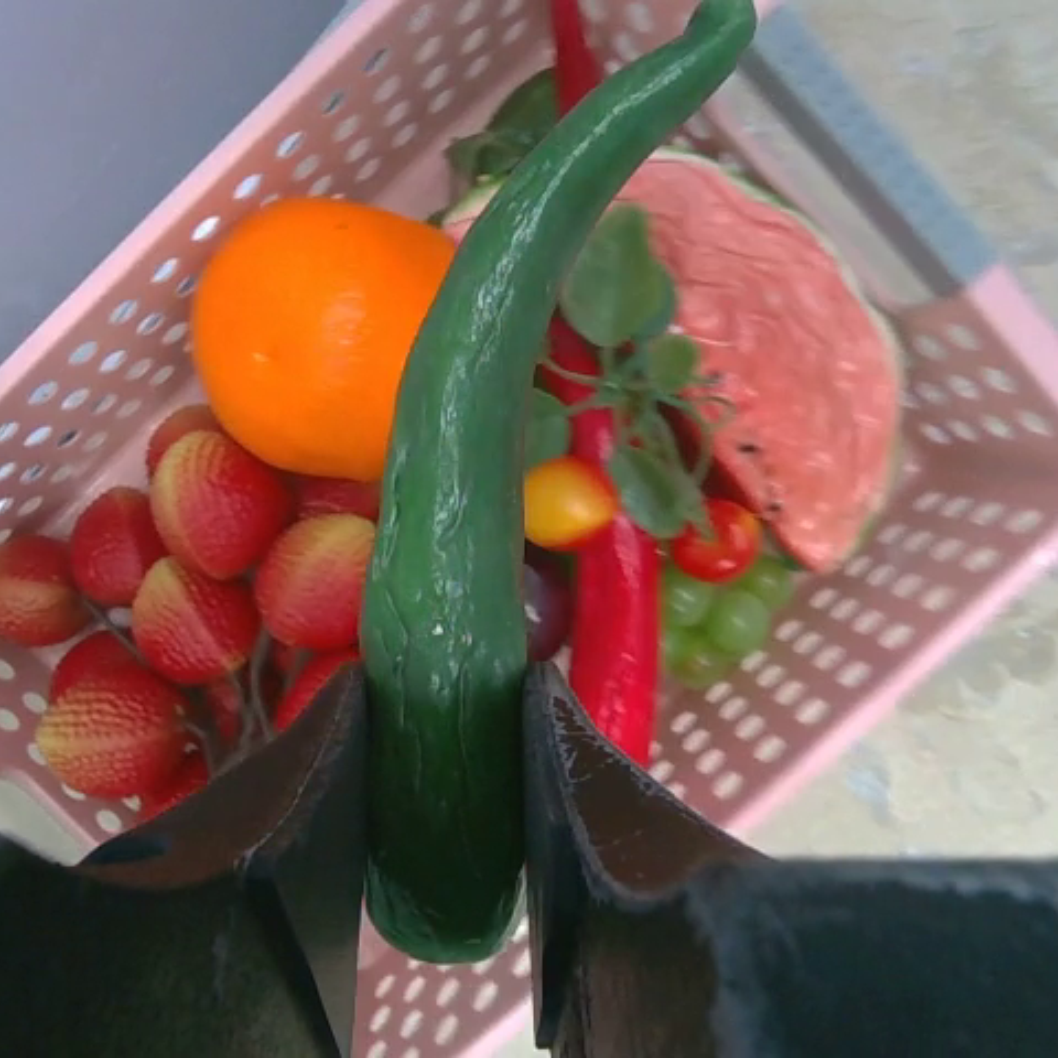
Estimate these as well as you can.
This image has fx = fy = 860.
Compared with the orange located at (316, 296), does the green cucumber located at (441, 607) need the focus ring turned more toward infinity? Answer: No
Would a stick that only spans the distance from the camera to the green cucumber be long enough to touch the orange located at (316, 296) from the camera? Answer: No
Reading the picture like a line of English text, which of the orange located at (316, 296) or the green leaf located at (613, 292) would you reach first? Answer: The orange
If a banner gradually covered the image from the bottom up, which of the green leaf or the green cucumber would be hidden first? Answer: The green cucumber
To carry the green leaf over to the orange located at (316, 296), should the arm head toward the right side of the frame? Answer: No
